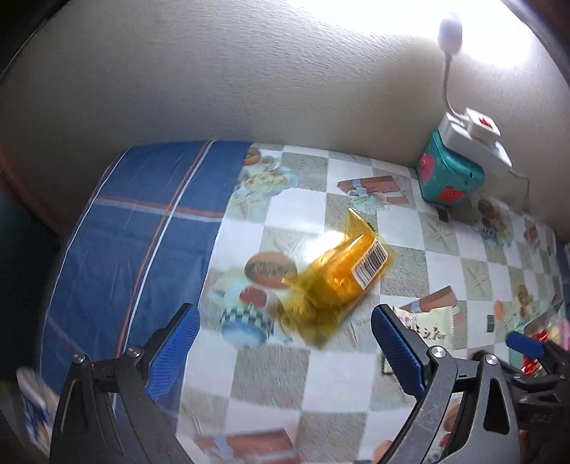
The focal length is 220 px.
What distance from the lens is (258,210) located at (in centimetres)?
25.2

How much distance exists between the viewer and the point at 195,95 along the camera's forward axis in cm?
24.6

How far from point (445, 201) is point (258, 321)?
301mm

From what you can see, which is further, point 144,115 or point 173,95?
point 144,115

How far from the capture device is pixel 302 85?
0.224m

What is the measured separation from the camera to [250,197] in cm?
26.1

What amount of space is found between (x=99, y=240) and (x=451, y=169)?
48.3 cm

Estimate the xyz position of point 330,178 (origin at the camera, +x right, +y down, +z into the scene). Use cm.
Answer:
(6.1, -8.8, 27.9)

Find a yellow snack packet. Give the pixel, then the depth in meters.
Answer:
[338,278], 0.174 meters

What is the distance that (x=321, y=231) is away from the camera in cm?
24.1

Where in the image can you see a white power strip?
[474,139]

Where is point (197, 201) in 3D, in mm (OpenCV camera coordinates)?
(-110, -56, 260)

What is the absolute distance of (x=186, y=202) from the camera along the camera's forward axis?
25.9 cm

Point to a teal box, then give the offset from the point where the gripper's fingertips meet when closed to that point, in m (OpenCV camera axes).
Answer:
[449, 175], offset (0.209, -0.123, 0.077)

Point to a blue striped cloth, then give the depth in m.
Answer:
[135, 232], 0.239 m

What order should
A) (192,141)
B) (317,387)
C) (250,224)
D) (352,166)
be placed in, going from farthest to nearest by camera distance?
(192,141) → (352,166) → (250,224) → (317,387)

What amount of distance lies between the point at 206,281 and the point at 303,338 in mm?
111

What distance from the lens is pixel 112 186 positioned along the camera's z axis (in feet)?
0.922

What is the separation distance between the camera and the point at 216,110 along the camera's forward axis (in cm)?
26.9

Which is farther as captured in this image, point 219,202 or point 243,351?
point 219,202

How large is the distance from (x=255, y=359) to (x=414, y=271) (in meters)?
0.194
